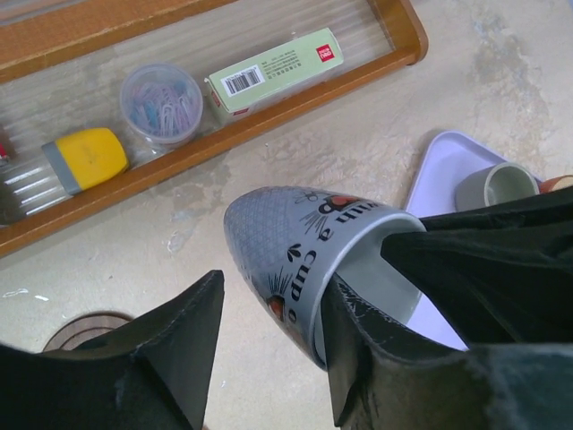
Is it more than 30 centimetres from the camera to point (540, 21)? (Y/N)
Y.
Depth estimate for point (443, 94), please. Answer in a sentence.
Along the camera's viewing axis, point (443, 94) is 39.0 centimetres out.
Distance of point (286, 38) from the lens? Answer in a sentence.
The photo places point (286, 38) at a depth of 34.7 centimetres.
Estimate the distance that separates point (540, 21) and point (286, 38). Answer in a sentence.
The 3D distance between point (540, 21) and point (286, 38) comes to 33.5 centimetres.
I'm trying to tell which is farther from the camera, point (243, 389) or point (405, 292). Answer in a sentence.
Between point (243, 389) and point (405, 292), the one lying at greater depth is point (243, 389).
Check which of point (82, 225) and point (355, 152) is farther from the camera. Answer in a sentence.
From the camera's viewpoint, the farther of point (82, 225) and point (355, 152) is point (355, 152).
Calculate the distance from point (82, 225) to point (443, 94). Answer in a sentence.
The straight-line distance between point (82, 225) and point (443, 94) is 39.0 centimetres.
